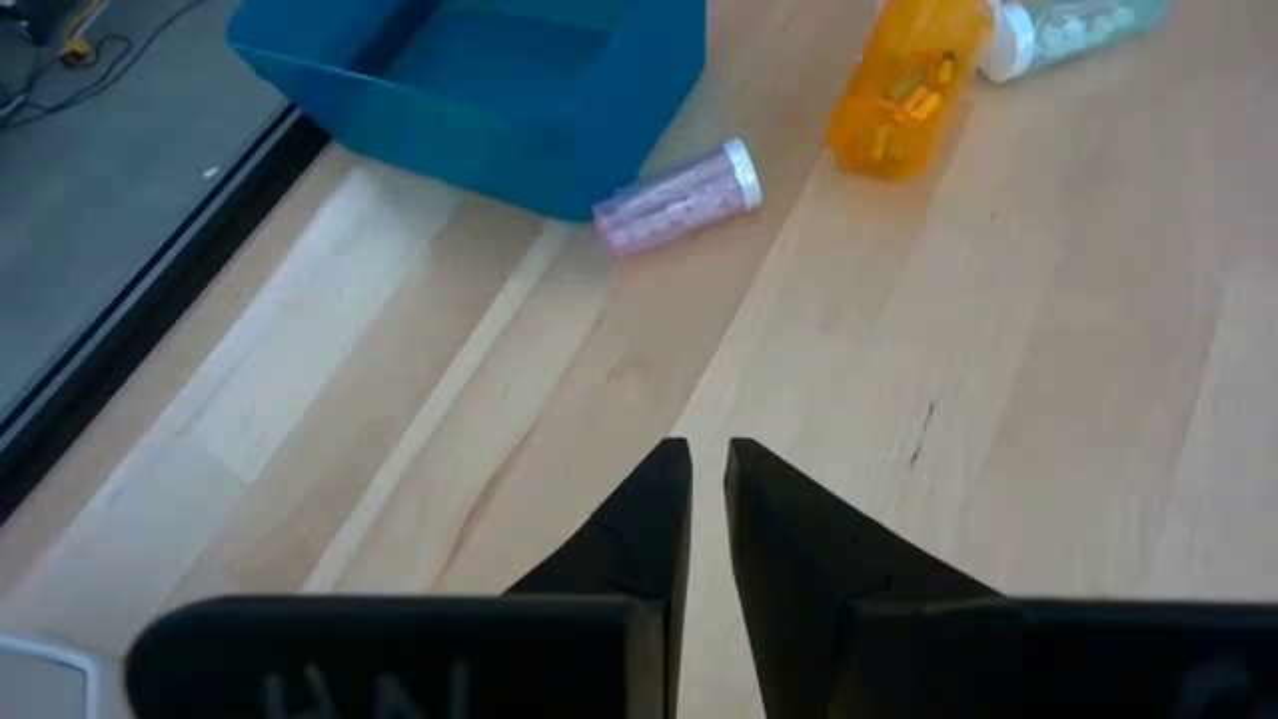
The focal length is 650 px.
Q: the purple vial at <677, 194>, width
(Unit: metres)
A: 0.023 metres
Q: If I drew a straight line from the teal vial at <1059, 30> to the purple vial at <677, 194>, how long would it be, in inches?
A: 6.3 inches
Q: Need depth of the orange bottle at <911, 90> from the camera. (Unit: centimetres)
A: 23.4 centimetres
